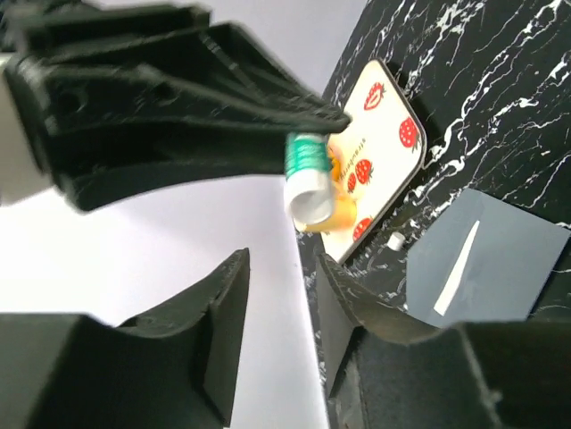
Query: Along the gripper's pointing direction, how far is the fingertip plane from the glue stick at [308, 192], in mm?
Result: Around 12 millimeters.
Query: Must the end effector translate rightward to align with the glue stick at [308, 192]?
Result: Yes.
